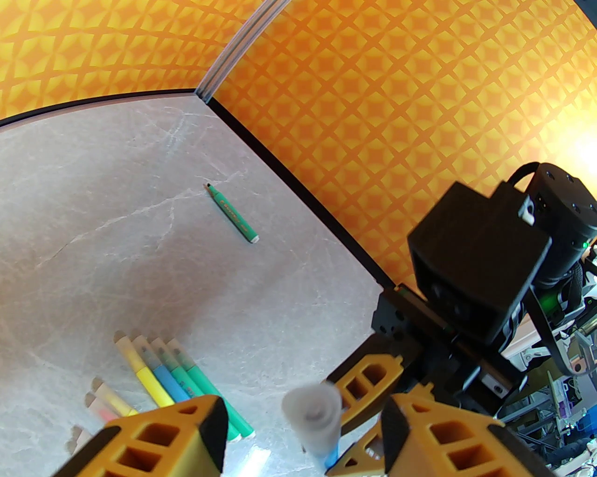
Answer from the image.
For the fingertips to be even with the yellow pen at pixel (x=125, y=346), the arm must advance 13.1 cm.
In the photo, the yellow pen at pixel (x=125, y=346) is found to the left of the gripper.
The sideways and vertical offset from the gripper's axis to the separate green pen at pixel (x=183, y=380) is 10.0 cm to the left and 15.5 cm down.
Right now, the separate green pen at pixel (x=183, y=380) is 22.5 cm from the gripper tips.
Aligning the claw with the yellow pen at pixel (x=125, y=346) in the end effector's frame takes 15.3 cm to the left and 11.5 cm down.
